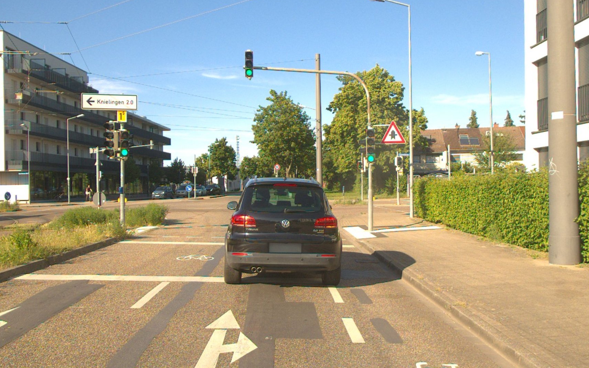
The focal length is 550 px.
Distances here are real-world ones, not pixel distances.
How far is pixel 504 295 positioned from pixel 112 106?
47.7 ft

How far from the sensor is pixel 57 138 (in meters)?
62.0

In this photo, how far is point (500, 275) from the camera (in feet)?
28.6

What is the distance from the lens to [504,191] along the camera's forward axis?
1316 cm

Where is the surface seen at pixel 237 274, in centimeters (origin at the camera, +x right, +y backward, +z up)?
(-86, -831, -129)

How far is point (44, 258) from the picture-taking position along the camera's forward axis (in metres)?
10.4

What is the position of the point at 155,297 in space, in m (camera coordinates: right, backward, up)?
(-1.92, -7.68, -1.49)

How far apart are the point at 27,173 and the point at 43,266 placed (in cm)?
5178

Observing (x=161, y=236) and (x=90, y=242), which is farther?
(x=161, y=236)

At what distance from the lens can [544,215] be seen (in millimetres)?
11258

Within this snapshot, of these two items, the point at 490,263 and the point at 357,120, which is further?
the point at 357,120

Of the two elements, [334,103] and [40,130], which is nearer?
[334,103]

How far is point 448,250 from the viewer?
12037 millimetres

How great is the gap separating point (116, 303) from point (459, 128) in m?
73.1

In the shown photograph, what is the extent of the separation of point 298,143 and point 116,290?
62038 millimetres

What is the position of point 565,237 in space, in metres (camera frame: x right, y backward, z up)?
(4.75, -9.68, -0.89)

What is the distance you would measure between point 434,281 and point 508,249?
424 centimetres

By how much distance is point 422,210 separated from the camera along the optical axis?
21.6 m

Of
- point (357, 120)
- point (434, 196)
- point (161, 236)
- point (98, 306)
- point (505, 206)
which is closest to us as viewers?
point (98, 306)

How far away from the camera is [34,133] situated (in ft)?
188

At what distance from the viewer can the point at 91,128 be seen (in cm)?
7630

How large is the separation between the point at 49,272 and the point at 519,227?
9.67m

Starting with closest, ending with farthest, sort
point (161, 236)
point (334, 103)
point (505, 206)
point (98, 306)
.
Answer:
point (98, 306), point (505, 206), point (161, 236), point (334, 103)
